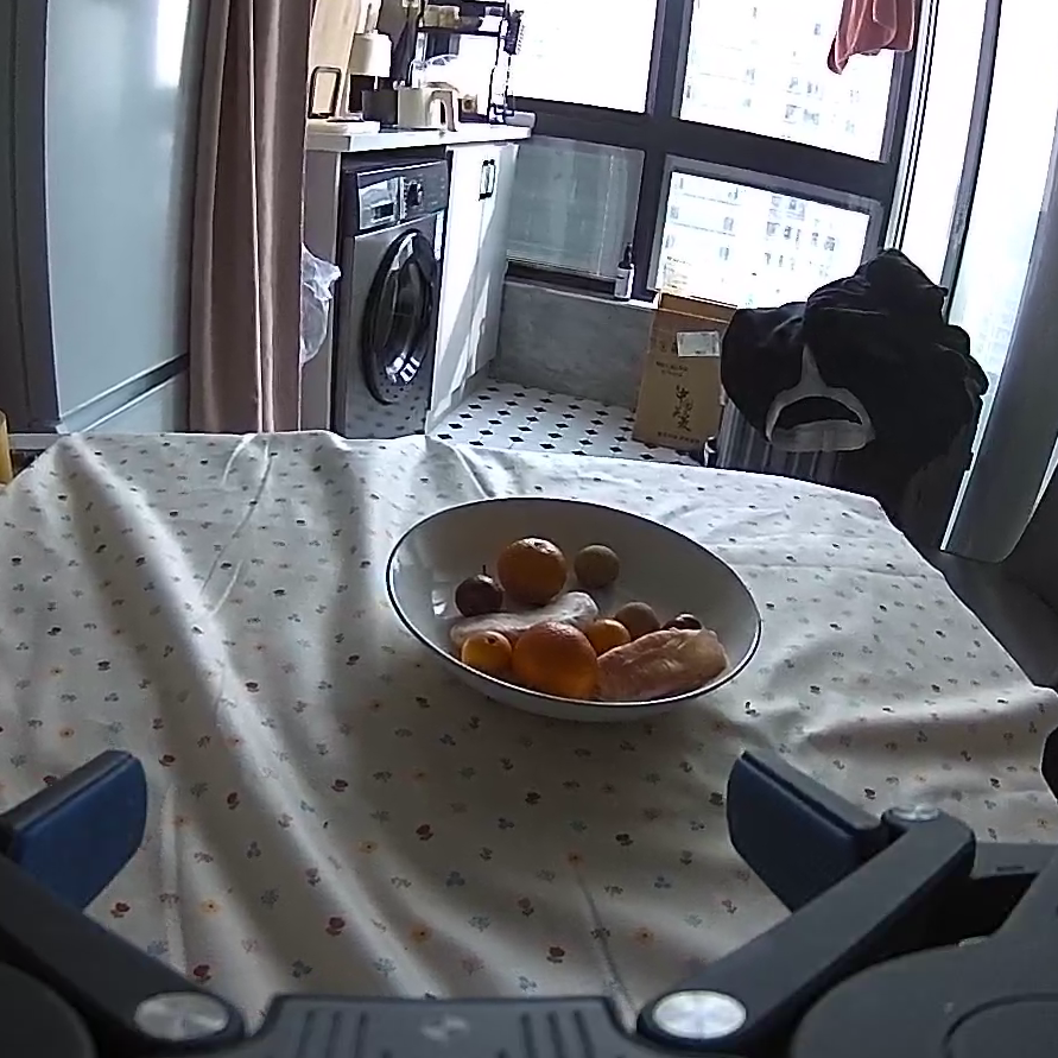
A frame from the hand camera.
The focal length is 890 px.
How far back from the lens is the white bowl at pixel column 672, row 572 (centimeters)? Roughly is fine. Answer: Maybe 52 centimeters.
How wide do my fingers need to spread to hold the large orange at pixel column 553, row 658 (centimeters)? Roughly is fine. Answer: The large orange at pixel column 553, row 658: about 4 centimeters.
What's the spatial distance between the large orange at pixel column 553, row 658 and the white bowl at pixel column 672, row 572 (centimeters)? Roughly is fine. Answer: roughly 14 centimeters
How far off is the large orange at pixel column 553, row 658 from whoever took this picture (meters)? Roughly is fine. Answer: That's 0.41 meters.
